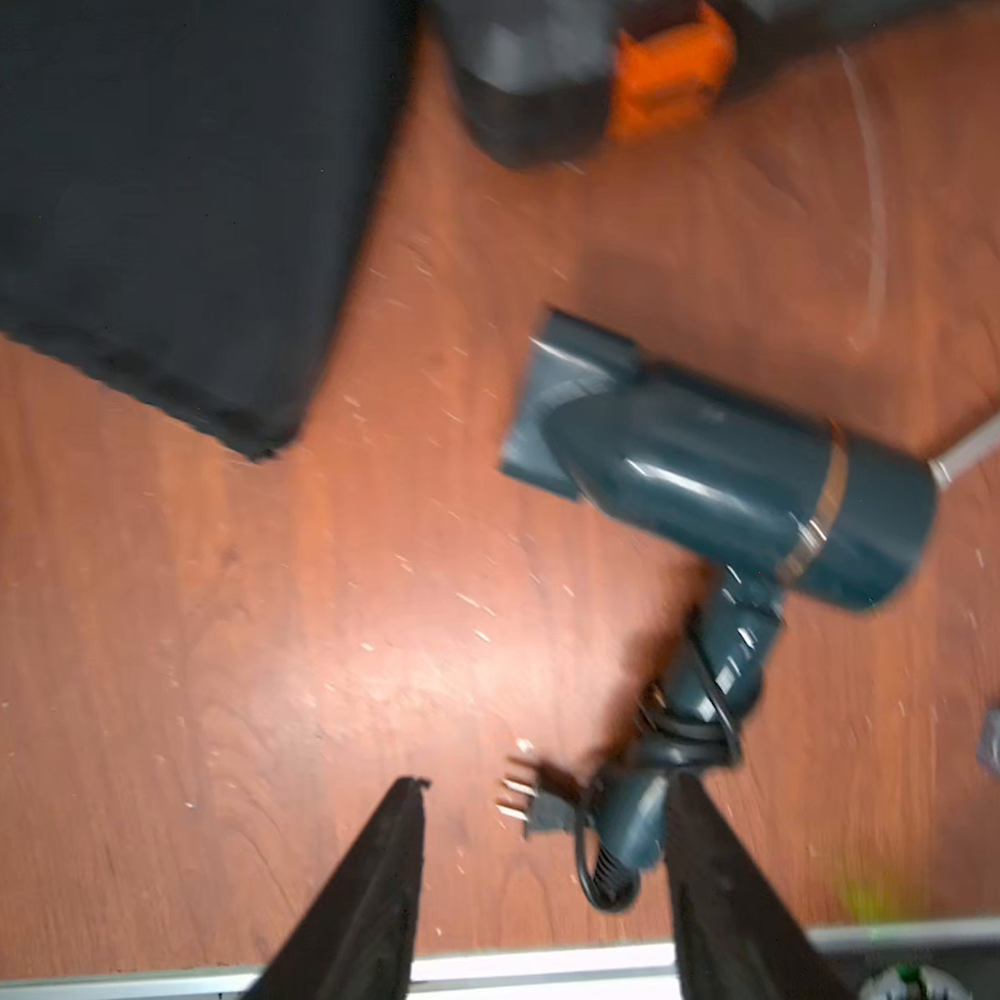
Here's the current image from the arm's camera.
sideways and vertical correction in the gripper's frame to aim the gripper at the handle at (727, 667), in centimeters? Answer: 7.2 cm to the right, 7.4 cm down.
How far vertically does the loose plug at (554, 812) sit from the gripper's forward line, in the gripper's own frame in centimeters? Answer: 17.1 cm down.
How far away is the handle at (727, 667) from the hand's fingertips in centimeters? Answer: Approximately 15.2 cm.
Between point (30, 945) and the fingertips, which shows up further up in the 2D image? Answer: The fingertips.
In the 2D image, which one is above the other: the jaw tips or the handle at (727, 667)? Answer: The handle at (727, 667).
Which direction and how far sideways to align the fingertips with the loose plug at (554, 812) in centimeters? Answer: 0.2 cm to the right.
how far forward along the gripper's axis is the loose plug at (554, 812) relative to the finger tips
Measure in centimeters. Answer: Approximately 12.1 cm.
